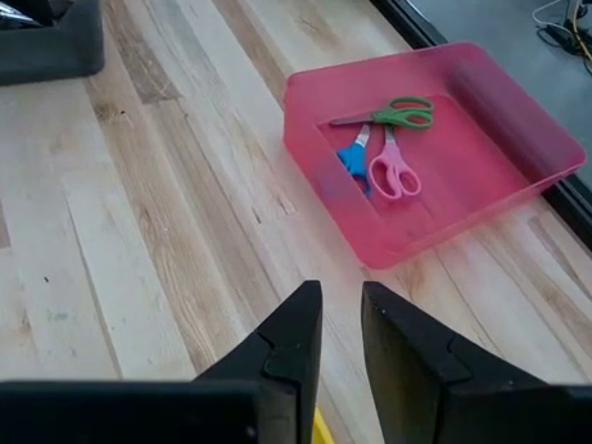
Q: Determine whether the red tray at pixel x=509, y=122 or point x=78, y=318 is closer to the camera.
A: point x=78, y=318
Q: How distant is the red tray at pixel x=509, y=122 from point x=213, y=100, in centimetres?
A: roughly 32.6 cm
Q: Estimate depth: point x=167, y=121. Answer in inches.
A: roughly 16.0 in
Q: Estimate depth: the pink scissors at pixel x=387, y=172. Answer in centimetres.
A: roughly 41.3 cm
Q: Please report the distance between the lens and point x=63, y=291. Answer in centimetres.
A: roughly 30.0 cm
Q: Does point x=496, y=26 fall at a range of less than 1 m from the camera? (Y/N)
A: N
